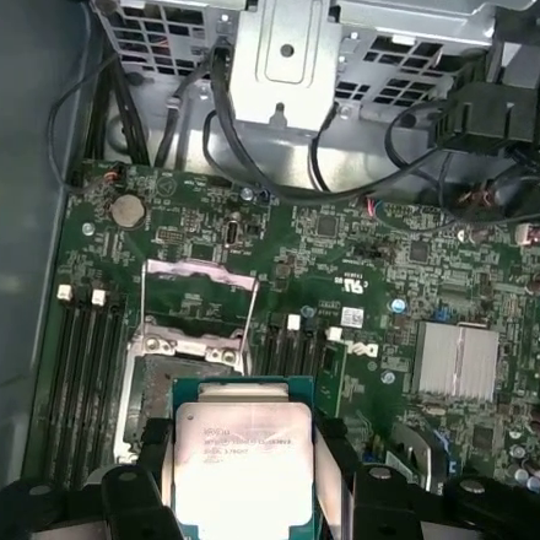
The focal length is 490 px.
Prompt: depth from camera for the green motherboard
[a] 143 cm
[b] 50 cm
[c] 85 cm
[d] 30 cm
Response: [d] 30 cm

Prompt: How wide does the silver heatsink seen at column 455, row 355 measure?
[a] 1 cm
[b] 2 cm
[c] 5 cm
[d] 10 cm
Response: [c] 5 cm

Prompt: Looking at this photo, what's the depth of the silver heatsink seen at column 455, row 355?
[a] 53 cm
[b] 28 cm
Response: [b] 28 cm

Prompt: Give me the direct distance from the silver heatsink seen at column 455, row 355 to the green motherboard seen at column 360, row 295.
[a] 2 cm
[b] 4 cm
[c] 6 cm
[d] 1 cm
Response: [c] 6 cm

